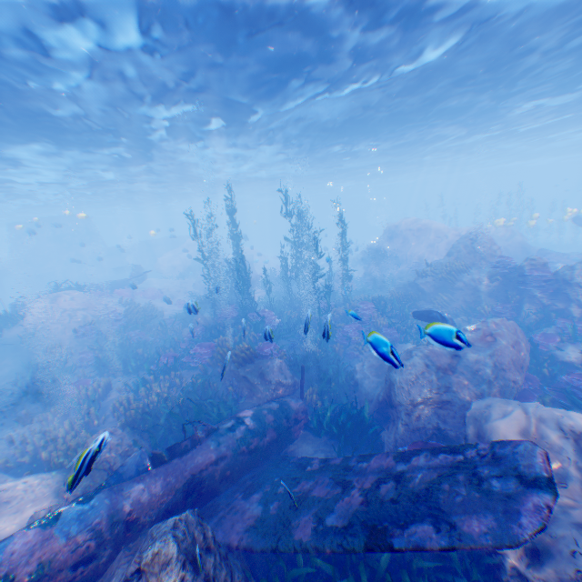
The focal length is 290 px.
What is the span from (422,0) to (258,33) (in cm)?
541

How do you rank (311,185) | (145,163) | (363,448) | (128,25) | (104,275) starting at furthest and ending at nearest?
(311,185) > (104,275) > (145,163) > (128,25) > (363,448)

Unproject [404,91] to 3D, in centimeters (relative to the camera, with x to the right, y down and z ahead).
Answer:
(629, -1109, 1617)

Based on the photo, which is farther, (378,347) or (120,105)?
(120,105)

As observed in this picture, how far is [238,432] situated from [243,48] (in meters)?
13.0

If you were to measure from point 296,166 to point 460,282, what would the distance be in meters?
23.7

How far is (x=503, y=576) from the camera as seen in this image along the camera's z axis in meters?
4.61

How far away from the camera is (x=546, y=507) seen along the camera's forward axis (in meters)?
3.39

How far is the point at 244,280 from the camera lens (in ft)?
51.8

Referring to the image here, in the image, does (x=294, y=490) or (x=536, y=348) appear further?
(x=536, y=348)

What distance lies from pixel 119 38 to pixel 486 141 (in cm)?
3538

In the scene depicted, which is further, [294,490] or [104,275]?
[104,275]

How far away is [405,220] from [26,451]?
1119 inches

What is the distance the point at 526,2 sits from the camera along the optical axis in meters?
10.0

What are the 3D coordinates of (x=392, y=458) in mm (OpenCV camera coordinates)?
(1945, 3218, 5582)

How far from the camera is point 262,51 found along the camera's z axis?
1108cm

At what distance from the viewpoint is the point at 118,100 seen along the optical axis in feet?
44.4

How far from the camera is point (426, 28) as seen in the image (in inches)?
428

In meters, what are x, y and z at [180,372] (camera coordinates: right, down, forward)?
(-4.78, 3.52, 12.59)

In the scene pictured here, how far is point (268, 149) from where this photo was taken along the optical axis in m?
24.7

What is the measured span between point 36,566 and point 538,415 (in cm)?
895

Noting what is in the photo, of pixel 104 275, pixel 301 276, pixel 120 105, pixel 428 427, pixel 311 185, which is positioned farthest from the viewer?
pixel 311 185

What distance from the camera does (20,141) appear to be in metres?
16.9
